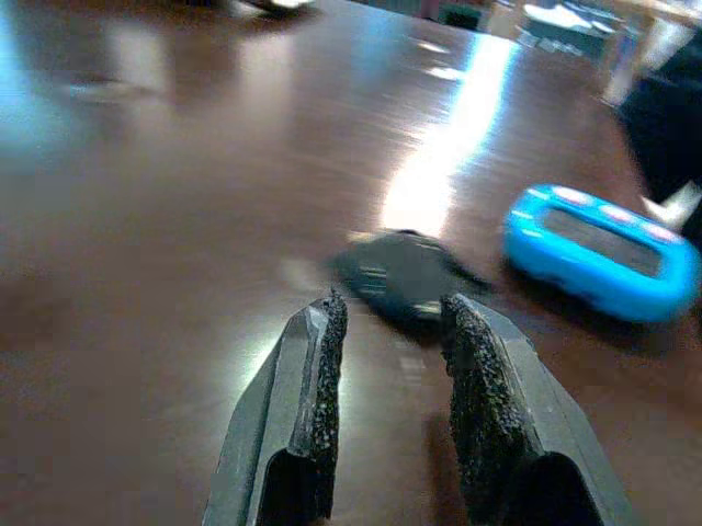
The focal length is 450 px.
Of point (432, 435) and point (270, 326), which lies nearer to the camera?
point (432, 435)
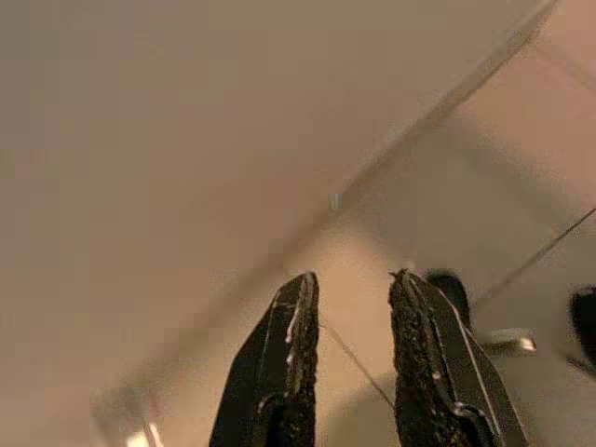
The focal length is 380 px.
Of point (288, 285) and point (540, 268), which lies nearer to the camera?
point (288, 285)
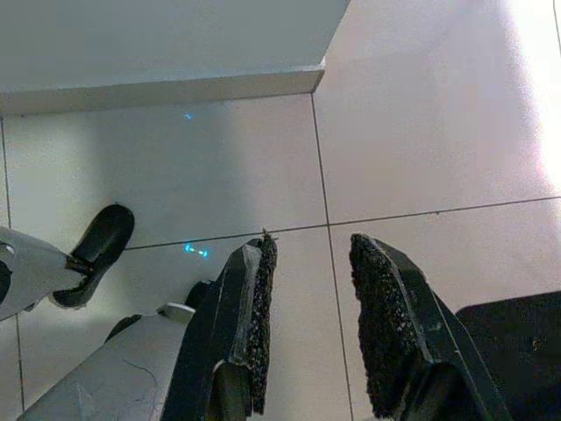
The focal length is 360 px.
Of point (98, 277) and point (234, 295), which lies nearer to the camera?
point (234, 295)
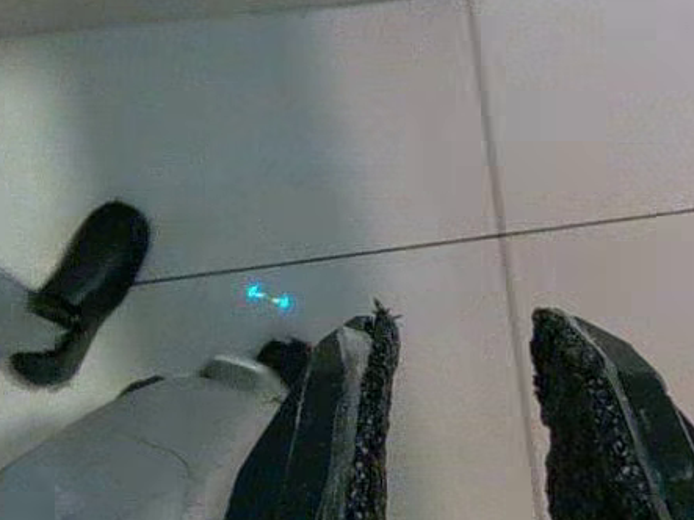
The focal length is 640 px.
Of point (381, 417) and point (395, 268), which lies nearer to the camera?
point (381, 417)
